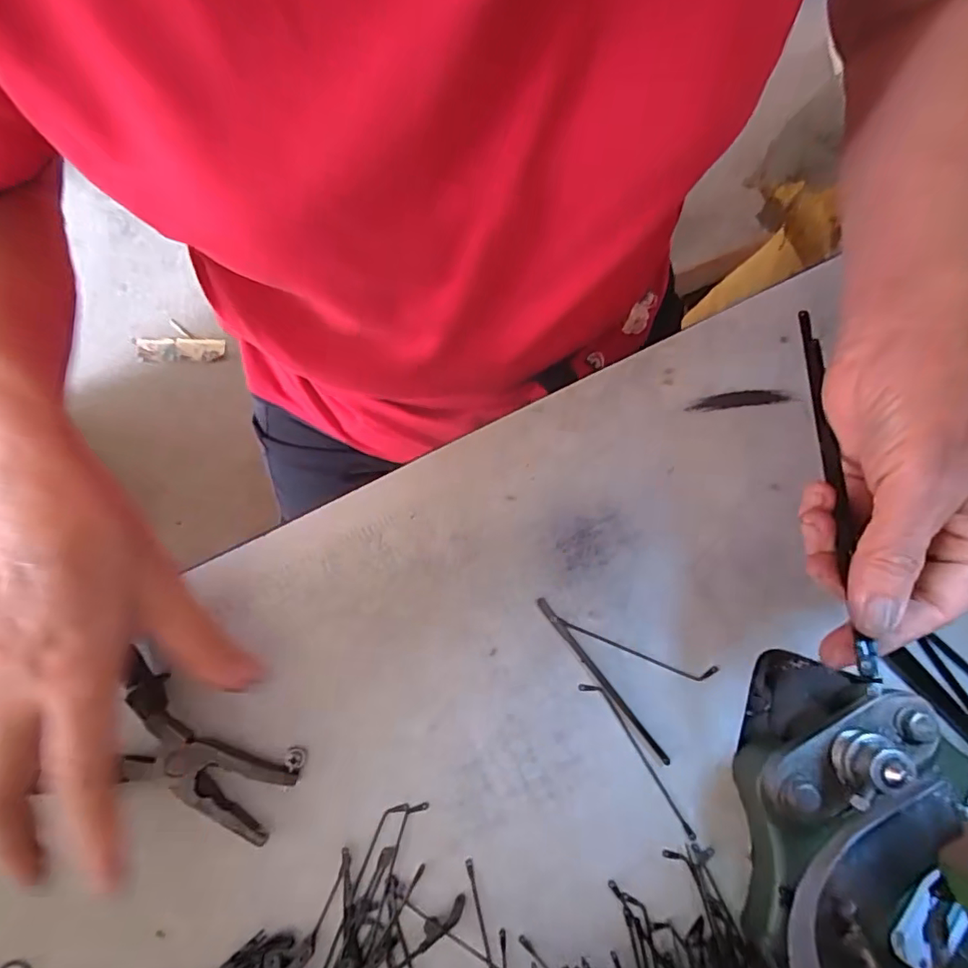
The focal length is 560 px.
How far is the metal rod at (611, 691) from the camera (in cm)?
28.2
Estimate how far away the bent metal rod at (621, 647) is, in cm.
28.5
